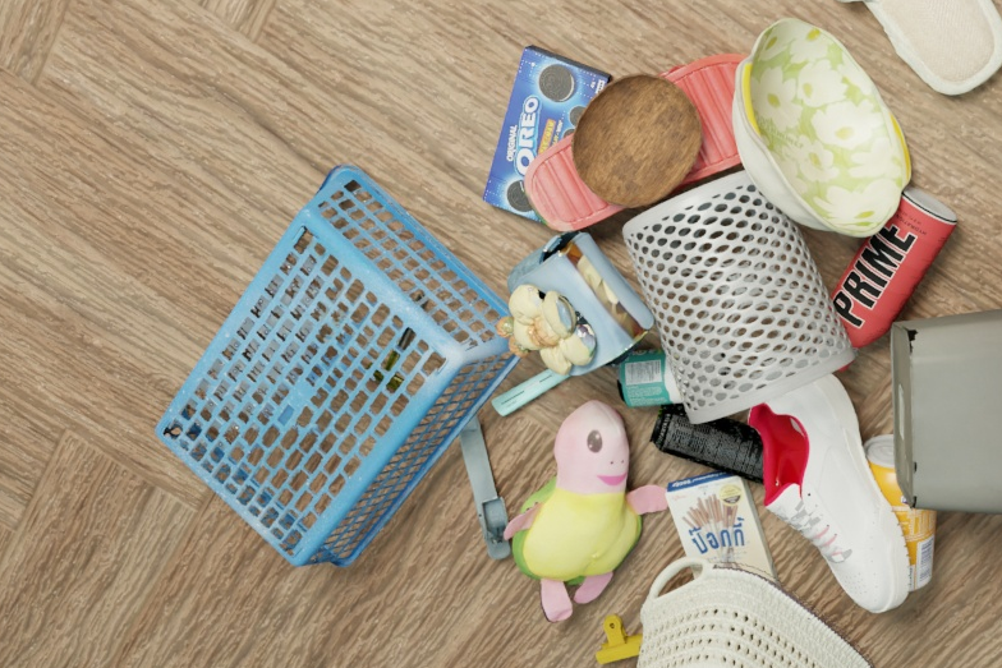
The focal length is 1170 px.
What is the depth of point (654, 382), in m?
1.106
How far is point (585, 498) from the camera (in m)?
1.141
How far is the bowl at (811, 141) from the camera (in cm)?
97.7
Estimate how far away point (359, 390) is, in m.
1.099
